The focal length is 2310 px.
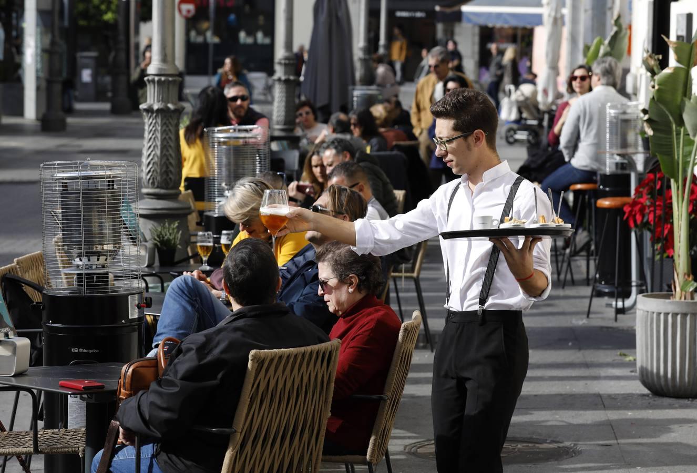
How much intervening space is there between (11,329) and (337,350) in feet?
5.86

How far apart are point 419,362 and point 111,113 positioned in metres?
57.6

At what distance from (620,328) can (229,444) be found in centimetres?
1108

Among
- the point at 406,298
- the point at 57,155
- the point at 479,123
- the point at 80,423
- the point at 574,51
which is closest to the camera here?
the point at 479,123

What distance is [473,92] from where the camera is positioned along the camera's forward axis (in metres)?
7.78

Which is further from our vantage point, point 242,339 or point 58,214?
point 58,214

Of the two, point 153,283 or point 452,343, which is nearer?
point 452,343

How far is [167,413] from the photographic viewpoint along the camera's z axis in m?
7.76

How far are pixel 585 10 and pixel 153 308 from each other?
27.6 m

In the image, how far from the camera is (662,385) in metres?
14.2

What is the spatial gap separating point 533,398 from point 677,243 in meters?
1.32

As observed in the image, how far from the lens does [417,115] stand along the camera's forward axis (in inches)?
1185

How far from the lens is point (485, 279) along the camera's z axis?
25.1ft

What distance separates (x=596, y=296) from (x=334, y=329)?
38.3 feet

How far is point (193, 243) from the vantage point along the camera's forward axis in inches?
711

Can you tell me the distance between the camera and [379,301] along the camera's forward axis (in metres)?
10.0

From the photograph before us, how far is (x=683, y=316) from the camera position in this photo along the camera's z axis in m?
14.0

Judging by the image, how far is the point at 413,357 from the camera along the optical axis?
16719 mm

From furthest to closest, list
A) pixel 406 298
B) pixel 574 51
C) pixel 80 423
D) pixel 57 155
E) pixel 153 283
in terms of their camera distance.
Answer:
pixel 57 155, pixel 574 51, pixel 406 298, pixel 153 283, pixel 80 423

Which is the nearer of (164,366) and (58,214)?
(164,366)

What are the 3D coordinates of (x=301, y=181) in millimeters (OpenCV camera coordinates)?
(-386, -456, 19203)

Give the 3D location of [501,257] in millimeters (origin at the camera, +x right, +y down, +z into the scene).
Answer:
(510, 69, 7711)

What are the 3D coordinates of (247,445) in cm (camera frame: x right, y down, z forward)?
(-34, 71, 788)
